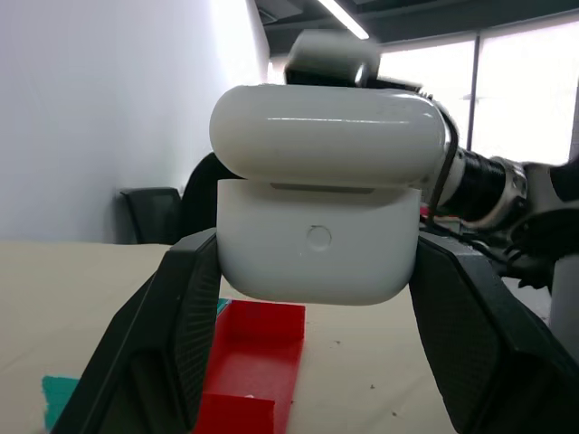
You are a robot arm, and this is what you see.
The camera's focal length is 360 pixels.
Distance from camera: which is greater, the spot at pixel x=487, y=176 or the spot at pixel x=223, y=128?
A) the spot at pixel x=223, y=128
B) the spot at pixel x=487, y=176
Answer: B
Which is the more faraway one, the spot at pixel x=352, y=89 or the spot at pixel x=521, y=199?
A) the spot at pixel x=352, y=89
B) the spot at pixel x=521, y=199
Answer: B
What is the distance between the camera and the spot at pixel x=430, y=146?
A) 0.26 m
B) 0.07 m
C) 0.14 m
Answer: B
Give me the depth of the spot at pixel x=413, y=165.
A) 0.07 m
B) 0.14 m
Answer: A
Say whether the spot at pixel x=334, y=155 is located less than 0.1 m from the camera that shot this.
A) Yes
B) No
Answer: A
